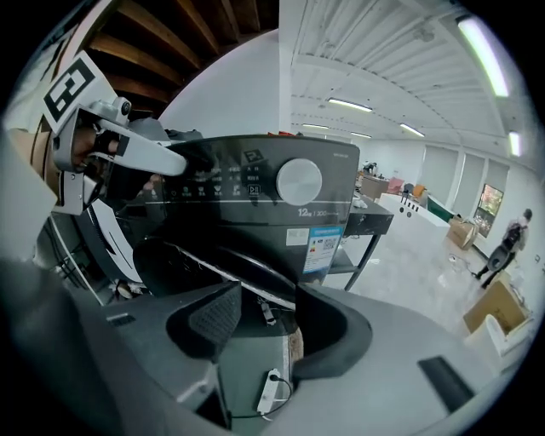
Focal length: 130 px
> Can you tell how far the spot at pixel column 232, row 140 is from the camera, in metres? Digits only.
0.152
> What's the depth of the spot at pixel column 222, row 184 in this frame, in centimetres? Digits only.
17.4
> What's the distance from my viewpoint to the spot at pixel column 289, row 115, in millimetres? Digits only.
1712
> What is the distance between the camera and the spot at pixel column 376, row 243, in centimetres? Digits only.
75.6
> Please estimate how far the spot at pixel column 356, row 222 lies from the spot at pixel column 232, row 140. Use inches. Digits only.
29.5
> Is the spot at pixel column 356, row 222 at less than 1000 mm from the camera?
yes
